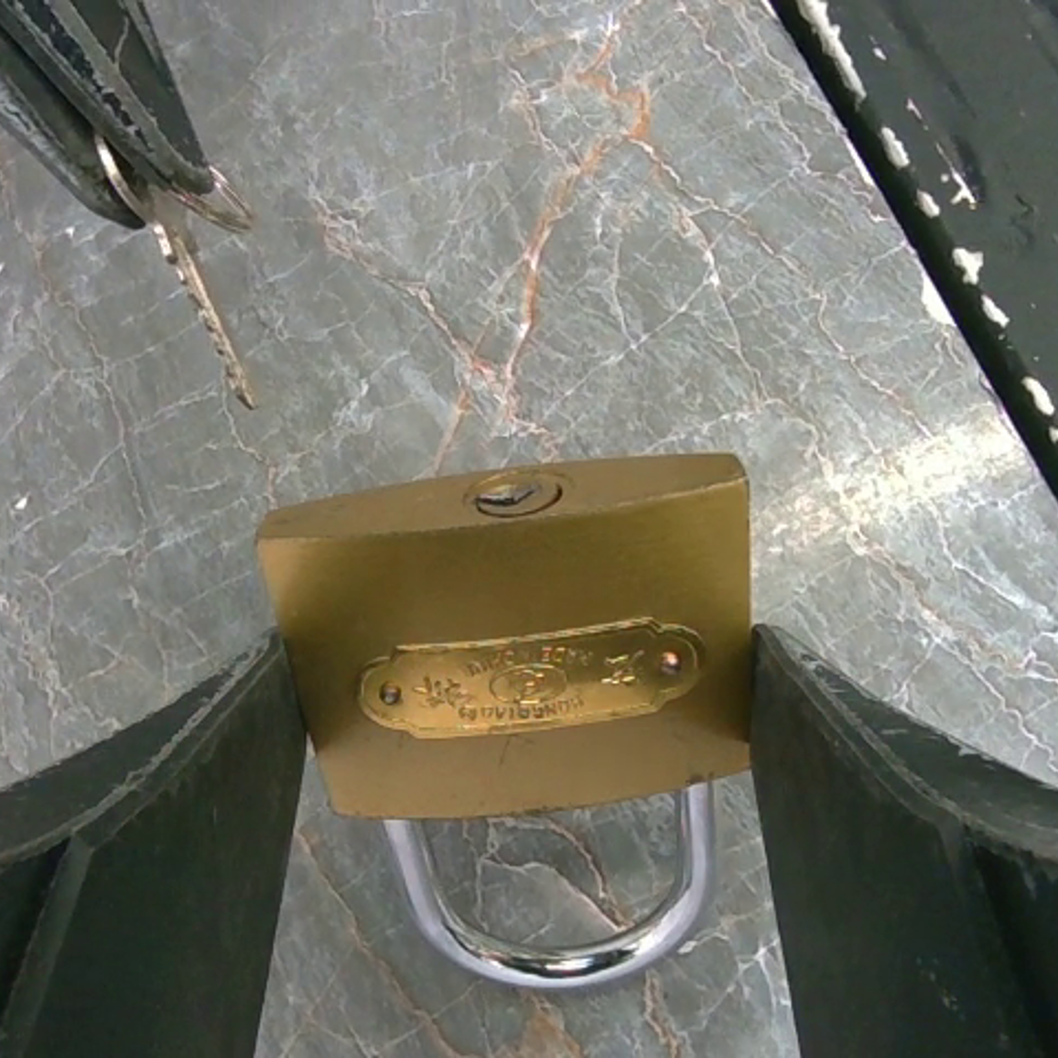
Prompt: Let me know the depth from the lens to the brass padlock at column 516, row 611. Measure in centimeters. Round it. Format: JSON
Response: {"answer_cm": 13}

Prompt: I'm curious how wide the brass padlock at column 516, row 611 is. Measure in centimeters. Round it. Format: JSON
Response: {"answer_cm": 6}

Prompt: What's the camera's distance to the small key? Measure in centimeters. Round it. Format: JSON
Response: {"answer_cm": 13}

